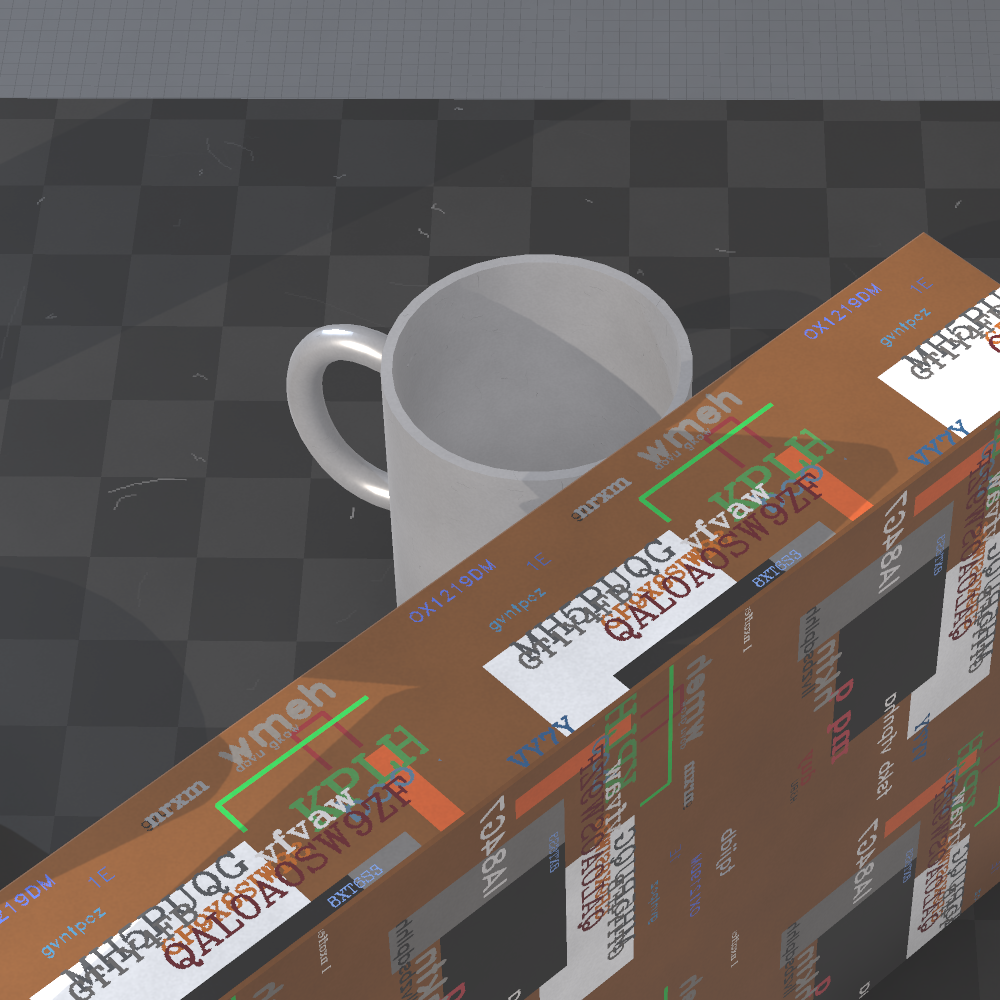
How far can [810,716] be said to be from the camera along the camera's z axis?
82.1 centimetres

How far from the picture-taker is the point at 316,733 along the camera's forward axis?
2.456 feet

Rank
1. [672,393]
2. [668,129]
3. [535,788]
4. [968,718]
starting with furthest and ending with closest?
[668,129], [672,393], [968,718], [535,788]

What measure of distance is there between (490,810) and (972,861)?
23.7cm

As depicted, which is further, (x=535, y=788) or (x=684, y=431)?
(x=684, y=431)

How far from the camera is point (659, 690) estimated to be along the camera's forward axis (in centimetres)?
76.2

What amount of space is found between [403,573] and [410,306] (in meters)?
0.07

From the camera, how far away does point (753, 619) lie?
2.540 feet

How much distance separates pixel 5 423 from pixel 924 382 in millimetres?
361

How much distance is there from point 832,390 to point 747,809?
0.10m

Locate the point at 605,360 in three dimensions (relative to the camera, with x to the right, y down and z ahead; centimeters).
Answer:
(2.9, -3.8, 100.3)

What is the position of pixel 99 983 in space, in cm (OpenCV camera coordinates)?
(-7.8, 9.4, 70.9)

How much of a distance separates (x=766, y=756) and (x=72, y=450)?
0.32 m

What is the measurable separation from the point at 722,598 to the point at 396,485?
0.702 ft

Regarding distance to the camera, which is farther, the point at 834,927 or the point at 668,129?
the point at 668,129

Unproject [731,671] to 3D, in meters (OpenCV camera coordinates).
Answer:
(0.049, 0.037, 0.781)

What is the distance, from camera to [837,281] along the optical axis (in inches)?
43.68

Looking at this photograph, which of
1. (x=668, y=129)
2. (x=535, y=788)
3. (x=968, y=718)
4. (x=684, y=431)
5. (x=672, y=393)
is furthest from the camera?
(x=668, y=129)

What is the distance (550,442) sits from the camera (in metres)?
1.04

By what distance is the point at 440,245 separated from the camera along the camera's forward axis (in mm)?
1124

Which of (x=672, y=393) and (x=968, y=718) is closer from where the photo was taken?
(x=968, y=718)

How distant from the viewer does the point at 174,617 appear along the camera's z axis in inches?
40.48

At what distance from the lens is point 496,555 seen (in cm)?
77.9
